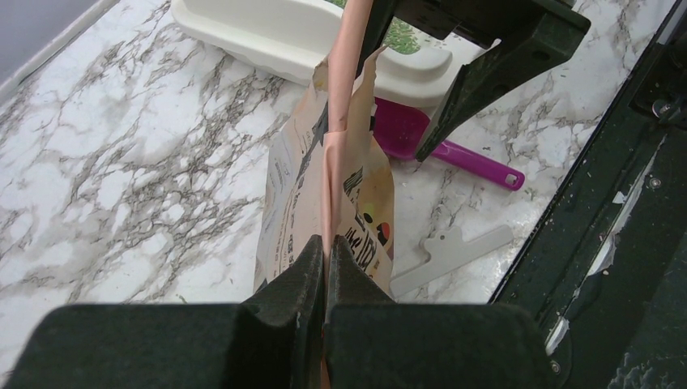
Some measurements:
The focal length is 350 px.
Best lateral move for the gripper to clear the magenta scoop at (402, 121): left.
For the scoop handle at (451, 153) to line up with the gripper, a person would need to move it in this view to the left.
